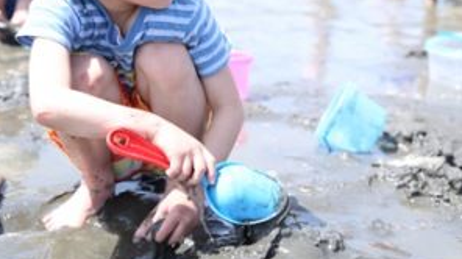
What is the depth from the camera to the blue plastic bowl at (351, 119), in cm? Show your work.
Opposite edges: (364, 93), (328, 151)
True span parallel to the image plane ≈ 25.1 cm
Apparent span = √((364 - 328)² + (151 - 93)²) = 68 px
Focal length ≈ 780 px
Distance = focal length · true span / apparent span = 780 · 25.1 / 68 = 287.9 cm
